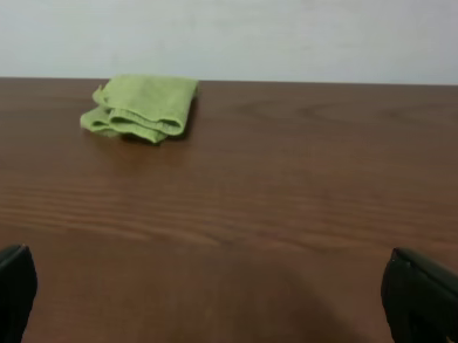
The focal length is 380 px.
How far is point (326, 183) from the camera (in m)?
0.390
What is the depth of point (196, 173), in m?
0.415
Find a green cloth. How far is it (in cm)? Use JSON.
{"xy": [144, 102], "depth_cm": 48.2}
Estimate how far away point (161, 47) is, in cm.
64.9
